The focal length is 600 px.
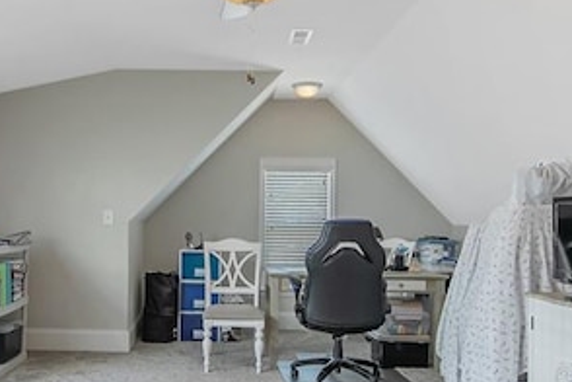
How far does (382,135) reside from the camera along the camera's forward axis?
19.5 ft

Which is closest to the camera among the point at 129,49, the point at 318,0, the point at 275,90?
the point at 318,0

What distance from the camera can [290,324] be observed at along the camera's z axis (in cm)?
639

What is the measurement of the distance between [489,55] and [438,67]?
0.57 meters

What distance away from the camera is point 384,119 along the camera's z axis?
554 centimetres

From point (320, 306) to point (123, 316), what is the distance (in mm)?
1867

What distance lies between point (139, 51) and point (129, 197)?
1252 mm

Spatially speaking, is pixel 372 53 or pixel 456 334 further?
pixel 372 53

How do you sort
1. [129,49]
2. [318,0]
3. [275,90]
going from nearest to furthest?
[318,0] < [129,49] < [275,90]

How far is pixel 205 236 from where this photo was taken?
6.33 m

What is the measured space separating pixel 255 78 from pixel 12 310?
2.71 metres

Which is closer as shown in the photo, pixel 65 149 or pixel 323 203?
pixel 65 149

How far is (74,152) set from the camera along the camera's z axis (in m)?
4.98

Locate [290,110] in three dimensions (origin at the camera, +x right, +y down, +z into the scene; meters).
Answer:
(0.02, -0.85, 6.57)

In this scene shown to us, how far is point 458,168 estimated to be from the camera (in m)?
5.03

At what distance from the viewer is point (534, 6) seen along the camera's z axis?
291cm

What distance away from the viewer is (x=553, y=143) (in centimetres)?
360

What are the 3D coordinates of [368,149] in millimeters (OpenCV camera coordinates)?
(842, -433, 6671)

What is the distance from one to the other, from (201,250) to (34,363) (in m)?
1.94

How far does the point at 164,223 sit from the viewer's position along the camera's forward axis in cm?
629

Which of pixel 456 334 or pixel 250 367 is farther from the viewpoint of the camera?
pixel 250 367

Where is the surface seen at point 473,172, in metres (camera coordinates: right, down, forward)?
(1.39, -0.13, 4.84)

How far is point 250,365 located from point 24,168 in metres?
2.52
